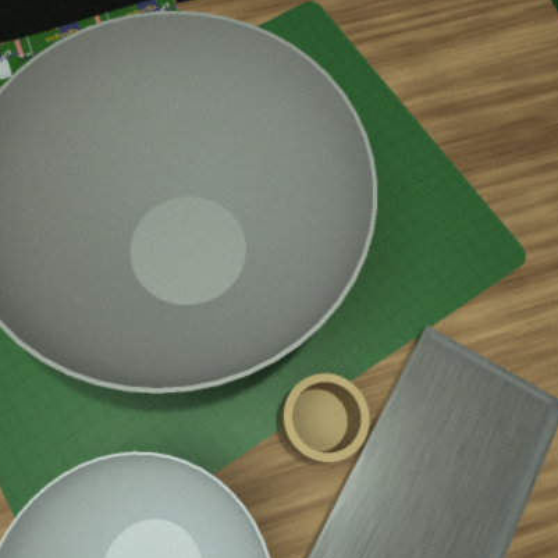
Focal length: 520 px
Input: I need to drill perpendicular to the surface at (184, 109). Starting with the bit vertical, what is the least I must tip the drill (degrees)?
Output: 55°
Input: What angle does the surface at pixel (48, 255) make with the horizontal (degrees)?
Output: 55°
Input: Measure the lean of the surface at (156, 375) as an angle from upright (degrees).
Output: 26°
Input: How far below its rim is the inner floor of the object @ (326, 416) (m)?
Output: 0.040 meters
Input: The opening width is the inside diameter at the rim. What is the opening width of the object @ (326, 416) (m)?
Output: 0.038 meters
